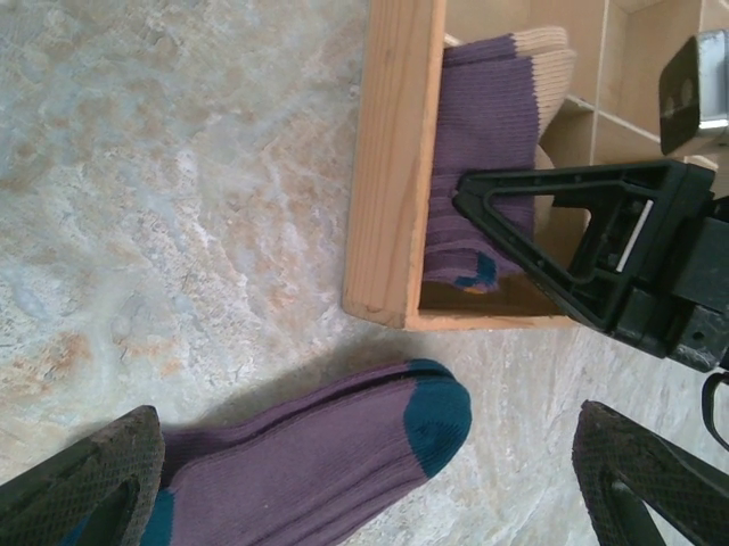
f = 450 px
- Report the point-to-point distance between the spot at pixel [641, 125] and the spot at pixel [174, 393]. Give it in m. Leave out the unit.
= 0.329
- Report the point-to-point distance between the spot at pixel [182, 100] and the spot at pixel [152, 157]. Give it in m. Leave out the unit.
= 0.025
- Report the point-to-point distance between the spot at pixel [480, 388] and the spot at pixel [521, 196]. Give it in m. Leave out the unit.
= 0.132
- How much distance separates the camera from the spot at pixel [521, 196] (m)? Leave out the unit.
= 0.187
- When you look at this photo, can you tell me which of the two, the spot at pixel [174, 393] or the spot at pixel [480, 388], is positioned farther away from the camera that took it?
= spot at pixel [480, 388]
